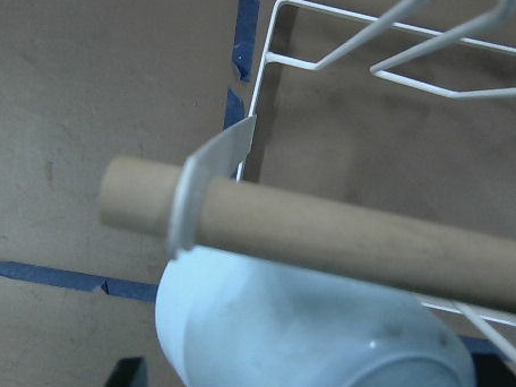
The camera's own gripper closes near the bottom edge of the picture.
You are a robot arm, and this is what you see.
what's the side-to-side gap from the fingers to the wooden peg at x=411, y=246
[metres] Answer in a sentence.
The lateral offset of the wooden peg at x=411, y=246 from the gripper fingertips is 0.013 metres to the right.

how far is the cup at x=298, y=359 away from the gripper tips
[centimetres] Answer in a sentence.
The cup at x=298, y=359 sits 3.9 centimetres from the gripper's fingertips.

